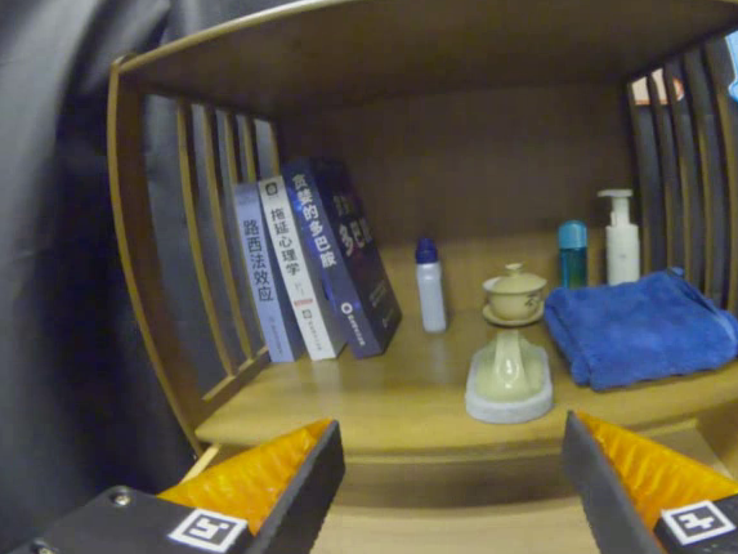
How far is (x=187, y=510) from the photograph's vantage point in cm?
7.9

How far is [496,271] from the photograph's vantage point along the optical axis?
1.984 ft

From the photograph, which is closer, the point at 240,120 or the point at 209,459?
the point at 209,459

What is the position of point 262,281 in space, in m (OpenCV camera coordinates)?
(-0.131, 0.007, 0.502)

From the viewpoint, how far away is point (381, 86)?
50.0 centimetres

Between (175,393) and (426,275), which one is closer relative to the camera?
(175,393)

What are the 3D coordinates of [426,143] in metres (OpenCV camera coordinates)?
(0.079, -0.224, 0.586)

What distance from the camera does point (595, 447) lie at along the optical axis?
109 millimetres

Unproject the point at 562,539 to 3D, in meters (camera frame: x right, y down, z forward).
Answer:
(0.153, 0.270, 0.274)

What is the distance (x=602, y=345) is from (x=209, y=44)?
455 mm

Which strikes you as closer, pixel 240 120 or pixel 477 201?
pixel 240 120

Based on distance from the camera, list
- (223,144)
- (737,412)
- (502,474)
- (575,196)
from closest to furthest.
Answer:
(737,412) → (502,474) → (223,144) → (575,196)

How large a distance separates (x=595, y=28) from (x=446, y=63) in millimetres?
178

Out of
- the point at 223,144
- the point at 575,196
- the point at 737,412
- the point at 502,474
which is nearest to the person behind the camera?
the point at 737,412

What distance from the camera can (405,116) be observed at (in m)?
0.583

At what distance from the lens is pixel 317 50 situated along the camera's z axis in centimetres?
35.5

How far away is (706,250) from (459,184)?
0.357 m

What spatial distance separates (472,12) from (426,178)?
0.325m

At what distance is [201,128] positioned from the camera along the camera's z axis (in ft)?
1.465

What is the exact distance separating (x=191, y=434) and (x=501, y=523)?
306 mm

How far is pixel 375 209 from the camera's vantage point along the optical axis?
62.4 cm

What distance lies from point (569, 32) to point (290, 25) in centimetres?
27.1

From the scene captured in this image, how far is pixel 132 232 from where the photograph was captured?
319 mm
